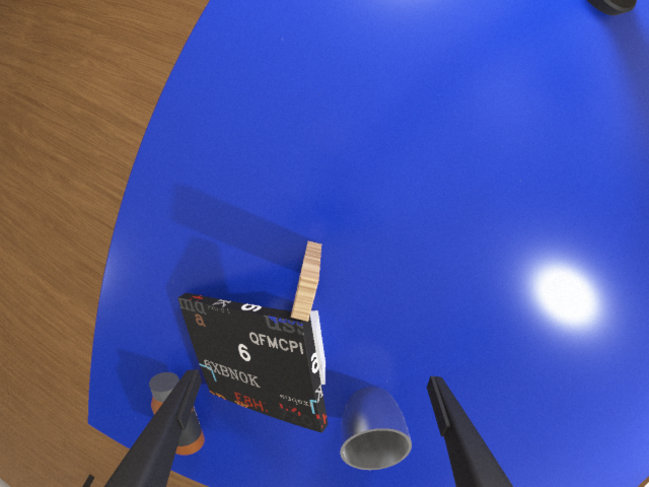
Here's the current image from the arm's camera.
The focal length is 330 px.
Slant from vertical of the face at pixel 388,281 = 90 deg
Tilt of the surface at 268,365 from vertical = 65 deg
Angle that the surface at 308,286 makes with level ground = 0 deg
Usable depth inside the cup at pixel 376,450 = 0.06 m
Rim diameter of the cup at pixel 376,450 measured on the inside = 0.05 m
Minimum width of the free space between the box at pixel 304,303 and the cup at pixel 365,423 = 0.11 m
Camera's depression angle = 73 deg
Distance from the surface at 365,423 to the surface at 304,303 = 0.13 m
